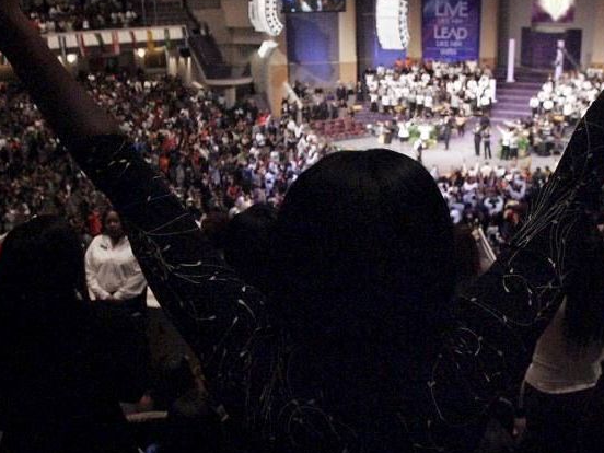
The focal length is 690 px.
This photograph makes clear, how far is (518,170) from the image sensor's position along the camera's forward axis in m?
13.4

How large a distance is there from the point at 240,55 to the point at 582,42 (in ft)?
37.1

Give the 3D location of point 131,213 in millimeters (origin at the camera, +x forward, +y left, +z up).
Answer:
(748, 176, 14)

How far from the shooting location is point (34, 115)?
48.8 ft

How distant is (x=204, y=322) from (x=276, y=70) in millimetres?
19718

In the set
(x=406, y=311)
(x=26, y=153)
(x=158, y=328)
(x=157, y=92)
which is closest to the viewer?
(x=406, y=311)

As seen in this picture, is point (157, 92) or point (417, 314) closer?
point (417, 314)

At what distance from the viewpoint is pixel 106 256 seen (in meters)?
3.62

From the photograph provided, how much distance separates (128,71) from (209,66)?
3.47m

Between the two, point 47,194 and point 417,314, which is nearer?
point 417,314

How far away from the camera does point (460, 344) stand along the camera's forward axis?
659 millimetres

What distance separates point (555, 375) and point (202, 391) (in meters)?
1.09

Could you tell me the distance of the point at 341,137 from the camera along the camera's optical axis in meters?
18.1

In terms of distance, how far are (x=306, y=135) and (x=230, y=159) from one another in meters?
3.57

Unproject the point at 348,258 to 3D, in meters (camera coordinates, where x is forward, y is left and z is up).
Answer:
(0.64, -0.04, -0.03)

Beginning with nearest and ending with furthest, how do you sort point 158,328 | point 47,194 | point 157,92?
1. point 158,328
2. point 47,194
3. point 157,92

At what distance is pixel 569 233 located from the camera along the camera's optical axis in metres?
0.69

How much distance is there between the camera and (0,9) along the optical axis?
0.81 metres

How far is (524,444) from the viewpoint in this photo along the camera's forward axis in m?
2.02

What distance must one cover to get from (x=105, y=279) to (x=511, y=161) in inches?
536

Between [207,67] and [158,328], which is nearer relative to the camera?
[158,328]

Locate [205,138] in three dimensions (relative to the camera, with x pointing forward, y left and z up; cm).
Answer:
(1473, 201, 186)

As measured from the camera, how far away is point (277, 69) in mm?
19880
